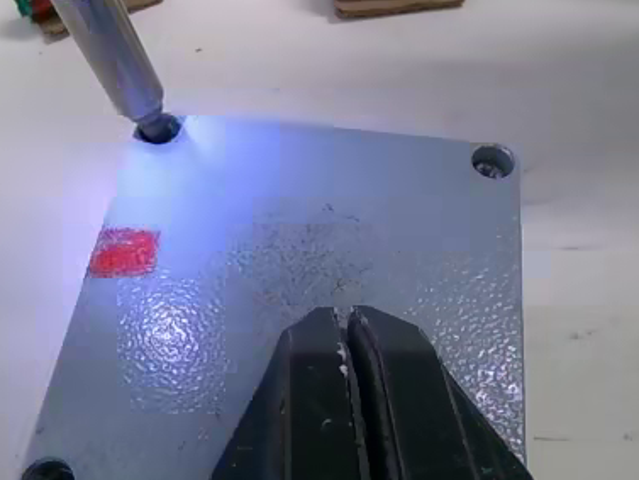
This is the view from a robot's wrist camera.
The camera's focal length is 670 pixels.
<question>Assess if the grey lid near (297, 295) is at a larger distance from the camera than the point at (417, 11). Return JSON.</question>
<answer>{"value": false}</answer>
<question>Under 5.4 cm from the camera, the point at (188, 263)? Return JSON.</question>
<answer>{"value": false}</answer>
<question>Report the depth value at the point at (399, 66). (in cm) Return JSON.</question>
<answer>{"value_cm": 20.9}</answer>
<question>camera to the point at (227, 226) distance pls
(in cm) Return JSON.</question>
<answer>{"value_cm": 11.6}</answer>
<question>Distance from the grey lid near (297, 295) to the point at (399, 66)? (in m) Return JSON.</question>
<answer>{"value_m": 0.121}</answer>
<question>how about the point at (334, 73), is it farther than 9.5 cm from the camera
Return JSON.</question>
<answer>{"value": true}</answer>
